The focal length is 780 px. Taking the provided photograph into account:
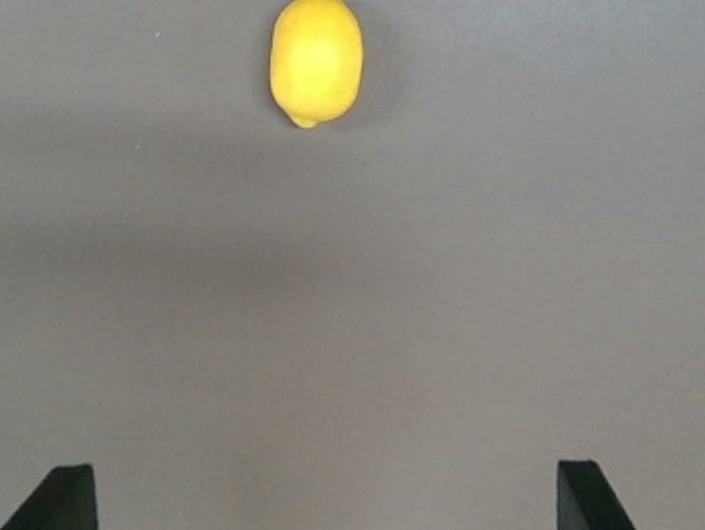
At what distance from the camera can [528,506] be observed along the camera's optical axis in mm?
639

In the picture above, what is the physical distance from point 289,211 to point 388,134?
0.09 metres

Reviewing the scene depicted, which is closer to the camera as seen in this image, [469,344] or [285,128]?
[285,128]

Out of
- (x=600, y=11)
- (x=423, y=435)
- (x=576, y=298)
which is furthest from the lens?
(x=423, y=435)

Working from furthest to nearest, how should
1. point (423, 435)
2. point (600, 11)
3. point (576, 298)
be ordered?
point (423, 435) → point (576, 298) → point (600, 11)

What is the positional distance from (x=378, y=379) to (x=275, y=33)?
0.894 ft

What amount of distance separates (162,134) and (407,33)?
0.628ft

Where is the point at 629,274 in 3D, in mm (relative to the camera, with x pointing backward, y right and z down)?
(-581, 207, 6)

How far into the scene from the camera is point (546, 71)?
541 mm

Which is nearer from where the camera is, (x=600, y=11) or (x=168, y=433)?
(x=600, y=11)

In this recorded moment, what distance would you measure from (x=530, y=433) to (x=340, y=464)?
0.497 feet

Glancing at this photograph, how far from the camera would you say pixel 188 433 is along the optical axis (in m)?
0.64

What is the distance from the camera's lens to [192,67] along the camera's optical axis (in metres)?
0.55

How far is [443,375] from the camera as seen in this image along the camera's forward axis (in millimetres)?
611

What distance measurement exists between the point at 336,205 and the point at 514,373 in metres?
0.19

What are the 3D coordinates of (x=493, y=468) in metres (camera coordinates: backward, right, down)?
(-0.631, 0.112, 0.159)

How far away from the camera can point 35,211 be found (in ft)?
1.93

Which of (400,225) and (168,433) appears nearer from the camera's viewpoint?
(400,225)

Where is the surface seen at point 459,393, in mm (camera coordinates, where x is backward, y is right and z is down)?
(-615, 83, 98)

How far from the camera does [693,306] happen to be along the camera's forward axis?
586 mm

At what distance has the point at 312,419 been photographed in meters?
0.63

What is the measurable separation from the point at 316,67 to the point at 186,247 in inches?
7.13

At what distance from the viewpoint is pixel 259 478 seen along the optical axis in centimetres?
64.3
